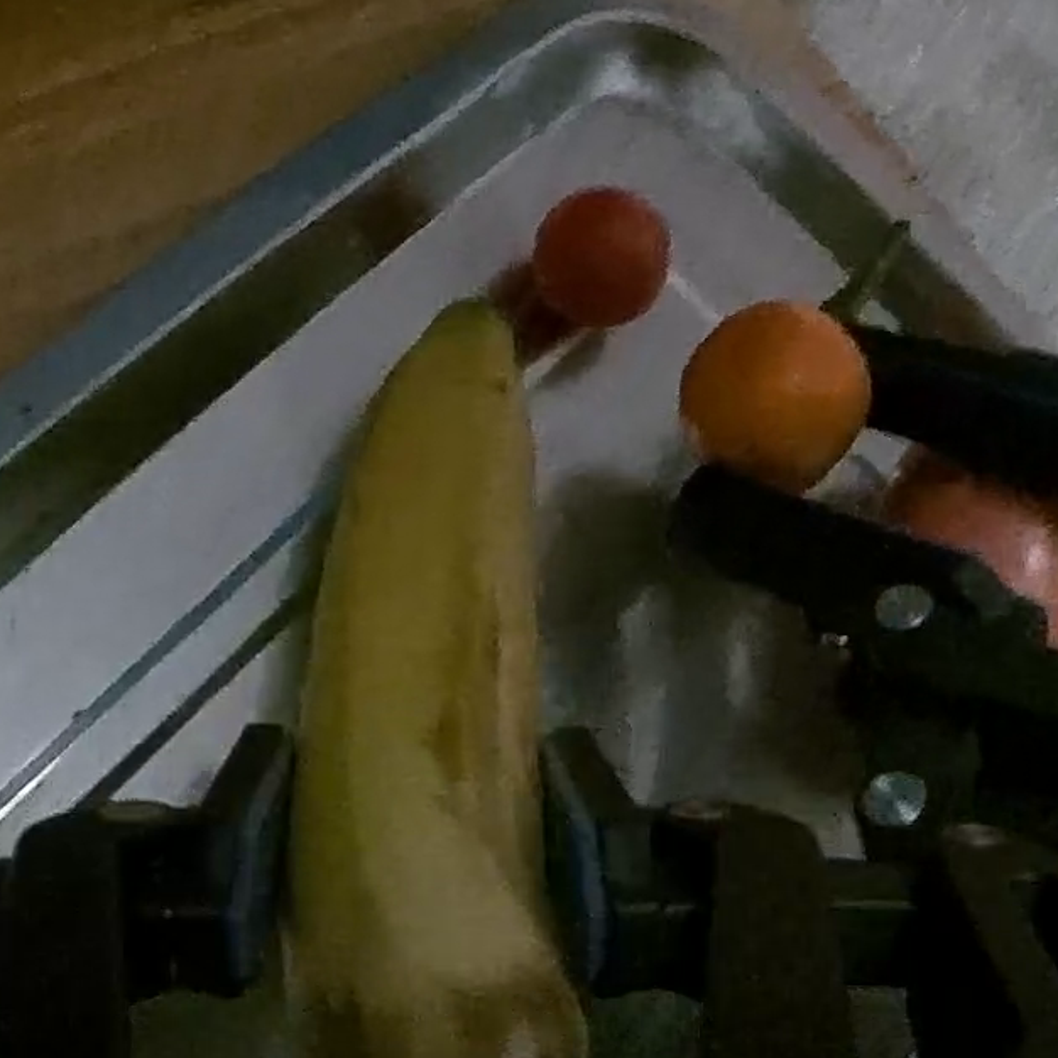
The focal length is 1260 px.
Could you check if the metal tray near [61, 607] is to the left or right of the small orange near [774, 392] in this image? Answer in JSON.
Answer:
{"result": "left"}
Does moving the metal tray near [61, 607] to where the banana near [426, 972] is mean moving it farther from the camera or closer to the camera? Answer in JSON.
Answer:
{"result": "closer"}
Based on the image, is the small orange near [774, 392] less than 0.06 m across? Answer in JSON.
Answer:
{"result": true}
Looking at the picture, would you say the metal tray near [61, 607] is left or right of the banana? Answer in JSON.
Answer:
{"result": "left"}
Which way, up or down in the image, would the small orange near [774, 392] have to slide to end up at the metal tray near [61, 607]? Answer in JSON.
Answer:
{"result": "down"}
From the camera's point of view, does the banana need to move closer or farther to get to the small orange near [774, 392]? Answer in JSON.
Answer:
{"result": "farther"}
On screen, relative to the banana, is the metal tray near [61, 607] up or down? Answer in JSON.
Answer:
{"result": "up"}
